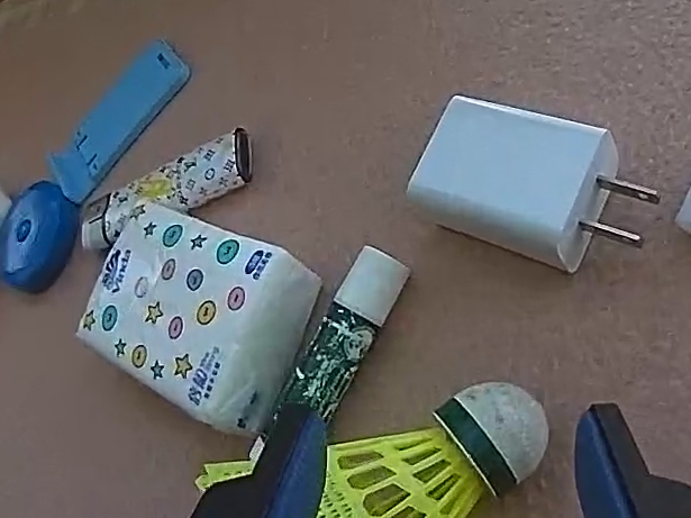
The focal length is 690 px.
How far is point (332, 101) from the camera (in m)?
0.240
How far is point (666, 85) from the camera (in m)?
0.194
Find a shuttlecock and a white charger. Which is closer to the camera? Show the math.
Shuttlecock: pixel (397, 501), depth ≈ 14.7 cm
White charger: pixel (521, 181), depth ≈ 17.5 cm
Compare the depths: 14.7 < 17.5
Closer: shuttlecock
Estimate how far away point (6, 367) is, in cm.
26.2
